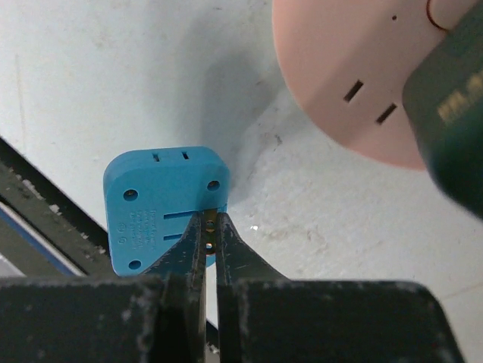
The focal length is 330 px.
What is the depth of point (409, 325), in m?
0.031
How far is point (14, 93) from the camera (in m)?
0.212
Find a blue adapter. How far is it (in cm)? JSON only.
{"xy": [164, 184], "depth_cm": 13.6}
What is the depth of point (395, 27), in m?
0.093
